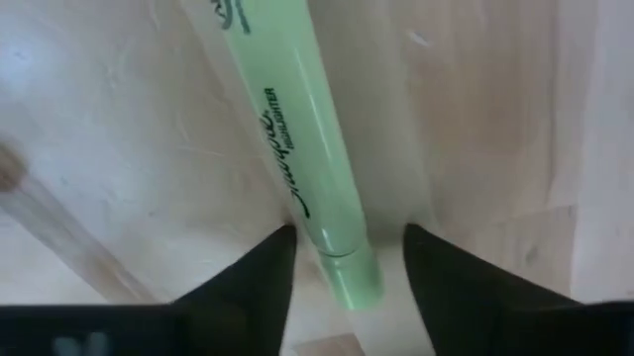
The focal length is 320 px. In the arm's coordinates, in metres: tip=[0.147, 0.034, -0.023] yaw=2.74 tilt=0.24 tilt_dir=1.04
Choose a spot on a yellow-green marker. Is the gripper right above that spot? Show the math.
Yellow-green marker: pixel (319, 188)
Spot straight below the gripper: (349, 233)
Gap right in the picture ≈ -0.010 m
Gap up in the picture ≈ 0.033 m
Picture right, in the arm's axes = (cos(yaw), sin(yaw)) = (cos(2.74), sin(2.74)) = (-0.920, 0.391)
Picture up, in the arm's axes = (-sin(yaw), cos(yaw)) = (-0.391, -0.920)
Move = gap right × picture right + gap up × picture up = -0.010 × (-0.920, 0.391) + 0.033 × (-0.391, -0.920) = (-0.004, -0.034) m
Goal = tip + move = (0.147, 0.034) + (-0.004, -0.034) = (0.143, 0.000) m
Length of the move = √((-0.004)² + (-0.034)²) = 0.034 m
Lined up (within 0.02 m)? 0.034 ≥ 0.02, so no
